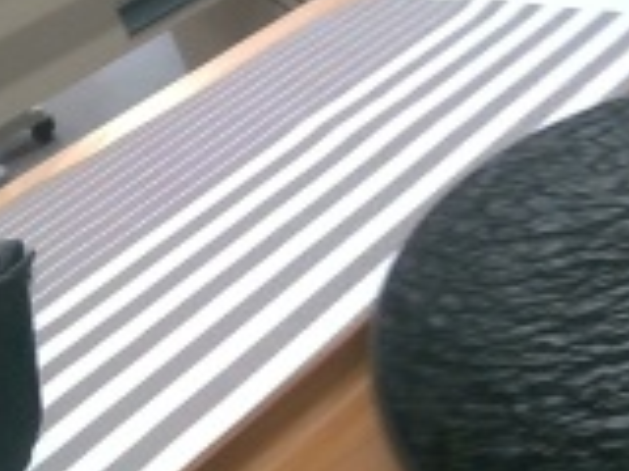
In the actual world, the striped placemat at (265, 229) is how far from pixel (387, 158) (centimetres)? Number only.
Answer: 6.0
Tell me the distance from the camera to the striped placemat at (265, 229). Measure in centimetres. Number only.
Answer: 34.1
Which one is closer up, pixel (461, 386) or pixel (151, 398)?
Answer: pixel (461, 386)
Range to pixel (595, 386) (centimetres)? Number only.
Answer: 19.9
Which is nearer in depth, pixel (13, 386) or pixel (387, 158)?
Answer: pixel (13, 386)
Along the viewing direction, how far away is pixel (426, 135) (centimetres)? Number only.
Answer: 36.2
